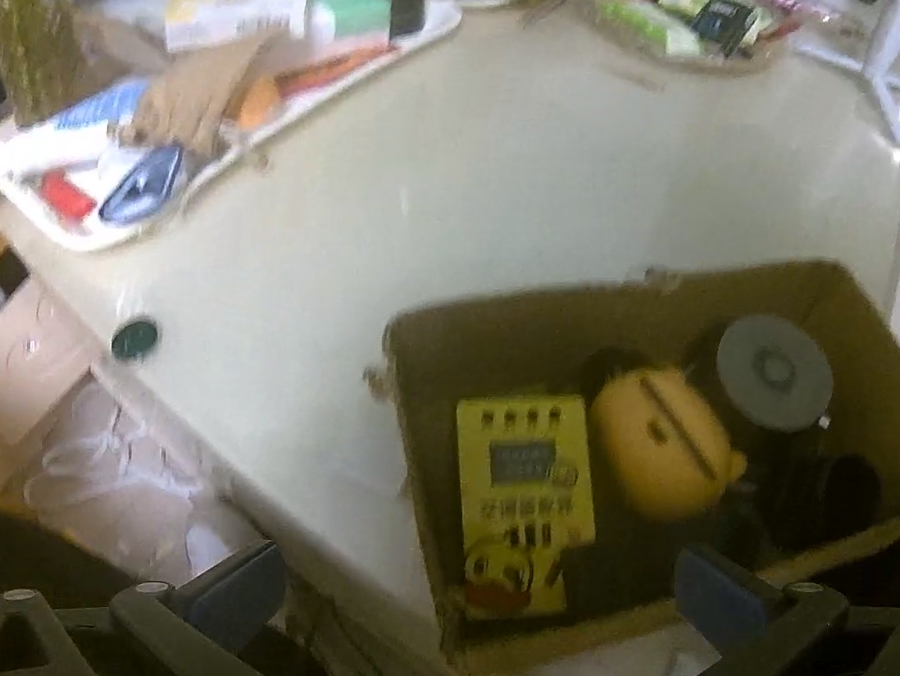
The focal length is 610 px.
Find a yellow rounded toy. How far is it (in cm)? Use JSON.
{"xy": [667, 436], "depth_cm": 24.2}
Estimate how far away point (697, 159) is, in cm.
42.8
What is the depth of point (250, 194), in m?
0.384
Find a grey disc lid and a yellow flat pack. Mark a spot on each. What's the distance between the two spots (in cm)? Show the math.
Grey disc lid: pixel (774, 371), depth ≈ 24.9 cm
Yellow flat pack: pixel (525, 469), depth ≈ 23.5 cm
Offset in the image plane ≈ 12.0 cm
Depth offset = 24.9 - 23.5 = 1.4 cm
Distance = √(offset in the image plane² + depth offset²) = √(12.0² + 1.4²) = 12.1 cm
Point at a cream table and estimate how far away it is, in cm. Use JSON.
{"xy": [487, 190], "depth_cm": 39.1}
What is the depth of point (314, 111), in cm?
43.6
